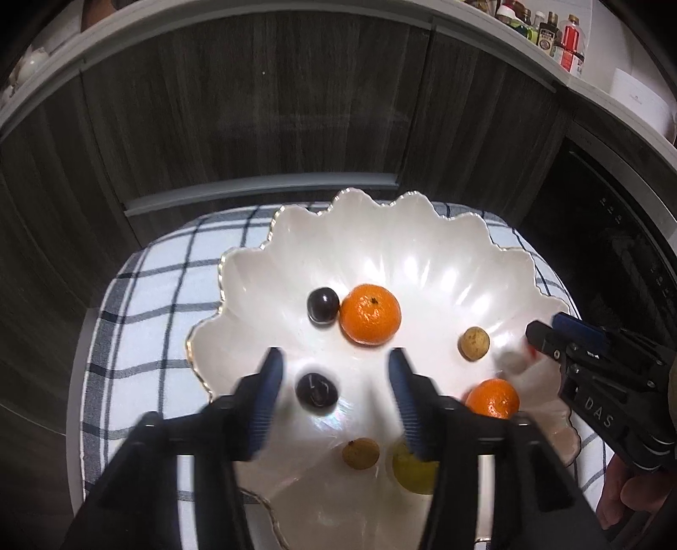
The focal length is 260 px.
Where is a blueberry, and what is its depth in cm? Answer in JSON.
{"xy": [323, 304], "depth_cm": 19.1}
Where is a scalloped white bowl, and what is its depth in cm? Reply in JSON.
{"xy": [452, 281], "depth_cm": 23.4}
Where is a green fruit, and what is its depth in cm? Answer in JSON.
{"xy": [414, 474], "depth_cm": 11.3}
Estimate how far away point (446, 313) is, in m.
0.227
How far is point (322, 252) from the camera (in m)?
0.219
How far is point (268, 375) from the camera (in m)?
0.098
